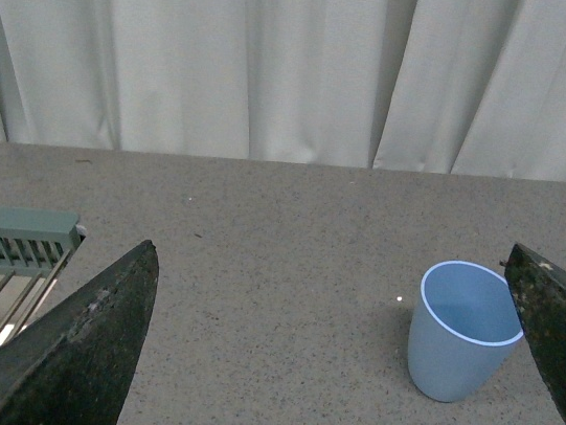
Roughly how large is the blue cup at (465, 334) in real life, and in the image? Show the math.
Actual size: about 11.6 cm
Edges: (449, 401), (482, 266)
Size in the image = sqrt((482 - 449)^2 + (401 - 266)^2) = 139 px
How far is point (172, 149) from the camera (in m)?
0.66
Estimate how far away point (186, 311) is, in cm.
41.6
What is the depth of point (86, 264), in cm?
46.3
